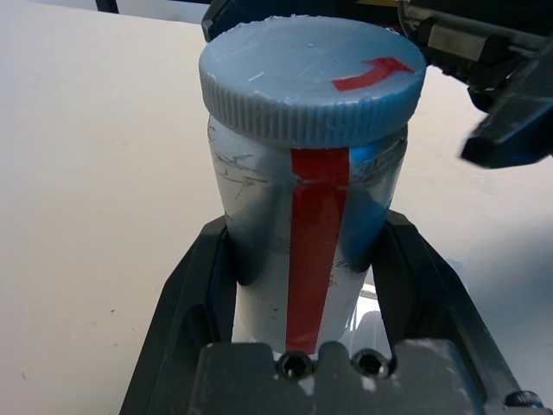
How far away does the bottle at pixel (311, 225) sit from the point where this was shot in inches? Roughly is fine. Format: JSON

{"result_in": 3}

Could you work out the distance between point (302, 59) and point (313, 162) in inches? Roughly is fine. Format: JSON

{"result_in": 1}

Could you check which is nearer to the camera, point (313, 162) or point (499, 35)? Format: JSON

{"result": "point (313, 162)"}

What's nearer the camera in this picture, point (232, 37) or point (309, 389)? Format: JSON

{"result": "point (309, 389)"}

